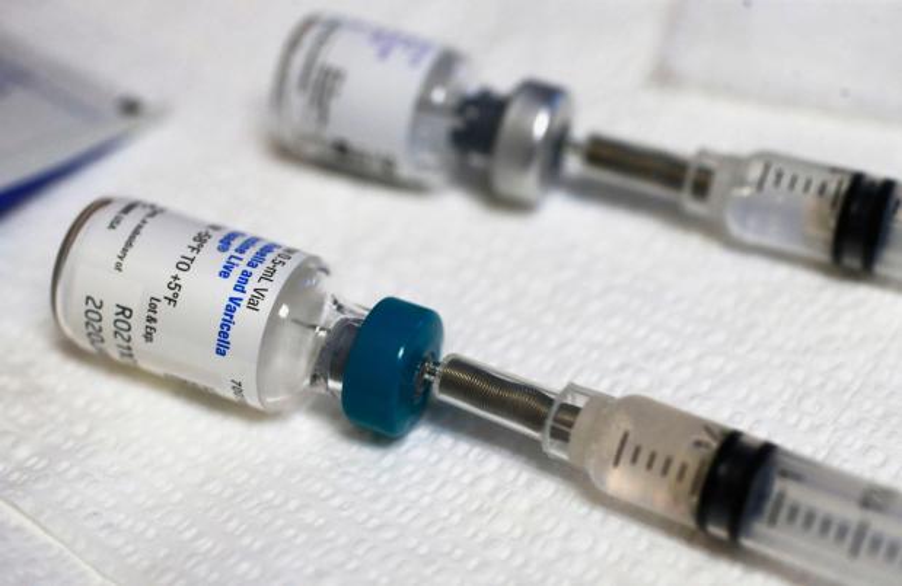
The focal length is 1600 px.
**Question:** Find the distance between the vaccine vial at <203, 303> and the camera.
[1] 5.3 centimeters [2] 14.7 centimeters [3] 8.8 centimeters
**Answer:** [2]

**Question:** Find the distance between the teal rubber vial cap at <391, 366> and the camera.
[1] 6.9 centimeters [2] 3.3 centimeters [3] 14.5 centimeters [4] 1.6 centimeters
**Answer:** [3]

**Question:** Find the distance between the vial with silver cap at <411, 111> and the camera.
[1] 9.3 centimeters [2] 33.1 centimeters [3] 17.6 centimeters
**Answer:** [3]

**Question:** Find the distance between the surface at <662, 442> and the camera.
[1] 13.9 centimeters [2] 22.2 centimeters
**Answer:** [1]

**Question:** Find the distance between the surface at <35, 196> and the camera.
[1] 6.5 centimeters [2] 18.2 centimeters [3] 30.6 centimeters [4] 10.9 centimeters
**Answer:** [2]

